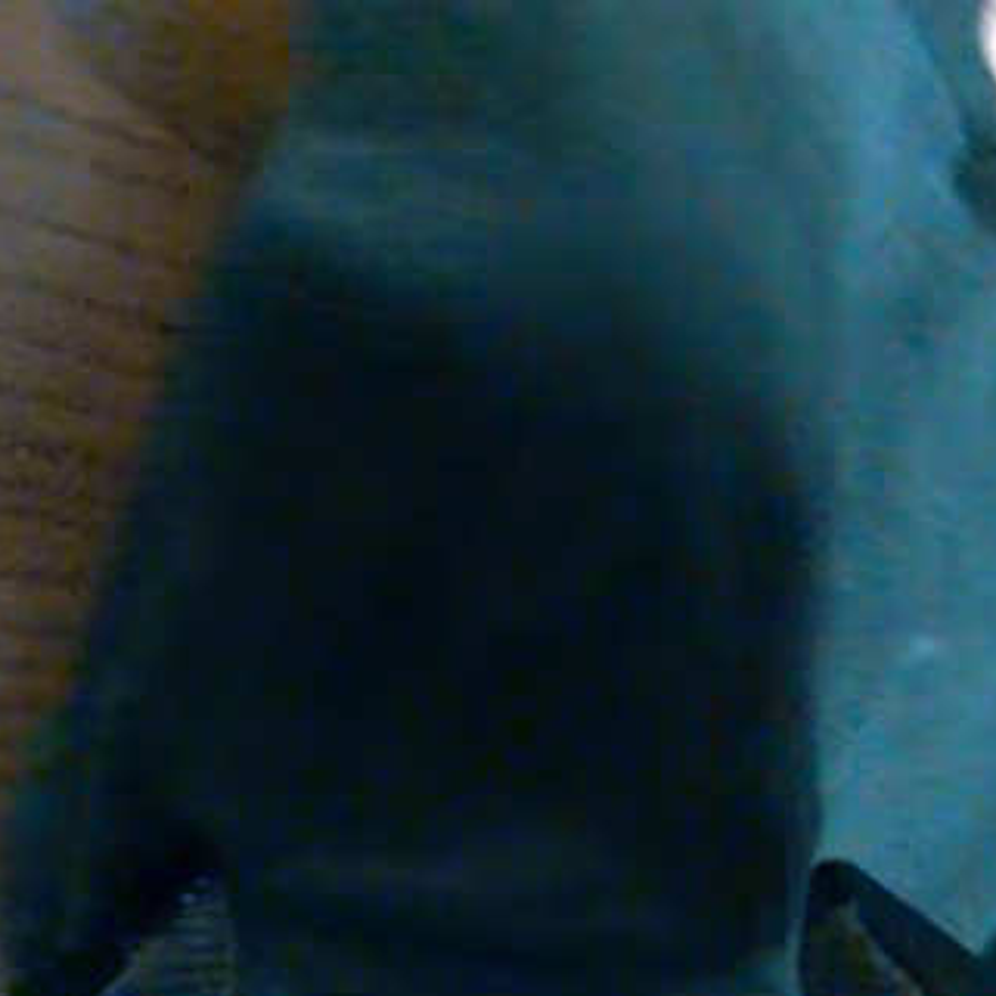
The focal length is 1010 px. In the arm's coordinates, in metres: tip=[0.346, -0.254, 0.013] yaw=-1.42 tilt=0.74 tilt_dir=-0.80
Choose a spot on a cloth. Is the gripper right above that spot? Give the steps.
Cloth: at (767, 466)
Going straight down, the gripper lands at: (376, 856)
Offset right in the picture ≈ 0.059 m
Offset up in the picture ≈ 0.044 m
Picture right, in the arm's axes = (cos(yaw), sin(yaw)) = (cos(-1.42), sin(-1.42)) = (0.150, -0.989)
Picture up, in the arm's axes = (-sin(yaw), cos(yaw)) = (0.989, 0.150)
Move = offset right × picture right + offset up × picture up = 0.059 × (0.150, -0.989) + 0.044 × (0.989, 0.150) = (0.052, -0.052) m
Goal = tip + move = (0.346, -0.254) + (0.052, -0.052) = (0.398, -0.306) m
Length of the move = √(0.052² + (-0.052)²) = 0.074 m
Lined up (within 0.02 m)? 0.074 ≥ 0.02, so no
